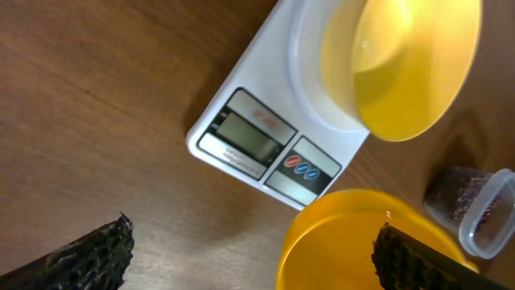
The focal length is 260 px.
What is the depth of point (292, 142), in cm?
22.6
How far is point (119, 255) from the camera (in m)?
0.087
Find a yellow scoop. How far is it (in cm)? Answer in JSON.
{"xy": [417, 35], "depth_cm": 20.8}
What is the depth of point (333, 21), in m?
0.167
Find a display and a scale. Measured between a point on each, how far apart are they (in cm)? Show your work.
Display: at (236, 130), depth ≈ 20.1 cm
Scale: at (267, 135), depth ≈ 21.3 cm
Gap in the image plane ≈ 2.4 cm
Depth gap = 21.3 - 20.1 = 1.2 cm
Total distance = √(gap in the image plane² + depth gap²) = √(2.4² + 1.2²) = 2.7 cm
